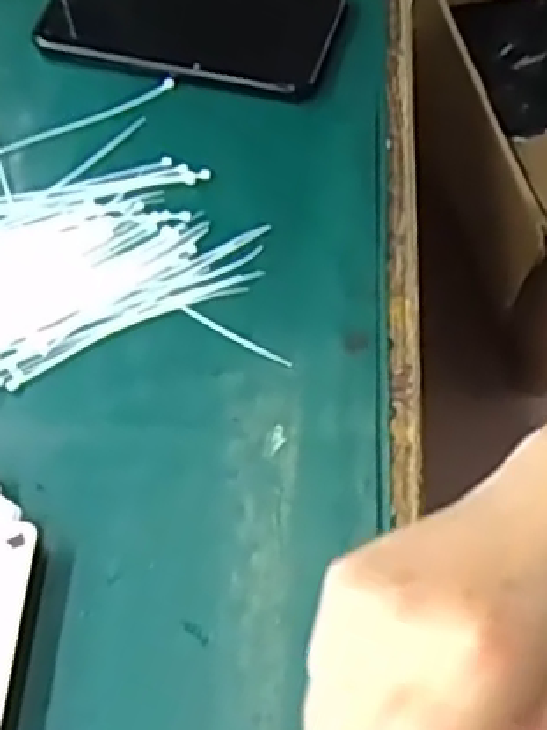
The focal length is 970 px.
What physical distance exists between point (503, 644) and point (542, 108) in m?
1.14

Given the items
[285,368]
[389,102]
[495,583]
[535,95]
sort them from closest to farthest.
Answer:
[495,583] → [285,368] → [389,102] → [535,95]

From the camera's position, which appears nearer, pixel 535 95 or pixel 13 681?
pixel 13 681

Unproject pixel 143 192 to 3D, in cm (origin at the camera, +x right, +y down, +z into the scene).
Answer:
(-6.2, -8.3, 47.5)

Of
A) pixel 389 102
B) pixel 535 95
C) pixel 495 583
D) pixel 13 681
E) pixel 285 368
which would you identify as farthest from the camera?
pixel 535 95

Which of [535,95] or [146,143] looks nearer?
[146,143]

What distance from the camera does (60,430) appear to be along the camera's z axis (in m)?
0.42

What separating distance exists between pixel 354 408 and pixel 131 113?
0.20m

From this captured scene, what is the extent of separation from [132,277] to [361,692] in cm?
25.7

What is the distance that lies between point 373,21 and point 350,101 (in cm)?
5.6

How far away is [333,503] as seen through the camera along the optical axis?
0.39 meters

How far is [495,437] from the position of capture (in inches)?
47.65

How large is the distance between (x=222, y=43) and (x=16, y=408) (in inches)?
8.54

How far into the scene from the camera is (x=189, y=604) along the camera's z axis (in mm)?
384

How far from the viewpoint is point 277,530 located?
38.9cm

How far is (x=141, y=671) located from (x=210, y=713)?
0.03 meters

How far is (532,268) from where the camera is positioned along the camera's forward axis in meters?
0.98

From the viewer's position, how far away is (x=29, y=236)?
462mm

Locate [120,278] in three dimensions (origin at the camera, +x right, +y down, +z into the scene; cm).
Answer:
(-6.9, -3.9, 45.0)

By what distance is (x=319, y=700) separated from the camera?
0.26 metres

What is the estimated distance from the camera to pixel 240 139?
0.48 metres

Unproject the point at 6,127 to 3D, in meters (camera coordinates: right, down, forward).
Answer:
(-0.135, -0.121, 0.504)
